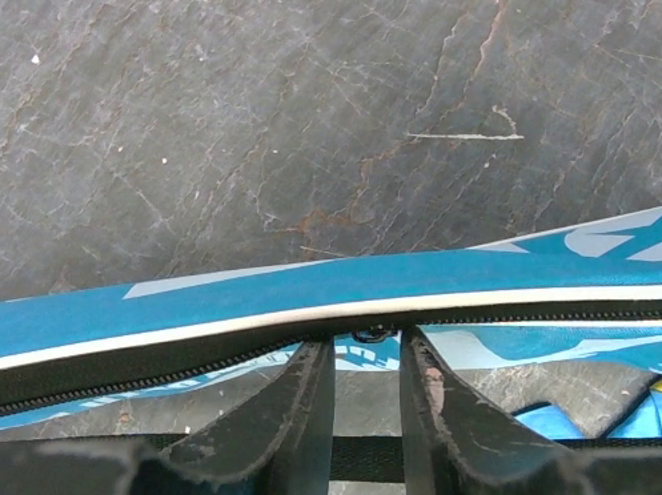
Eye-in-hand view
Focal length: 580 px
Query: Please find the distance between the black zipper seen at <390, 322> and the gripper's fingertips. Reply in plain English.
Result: Measured from the fingertips, the black zipper seen at <390, 322> is 0.012 meters away.
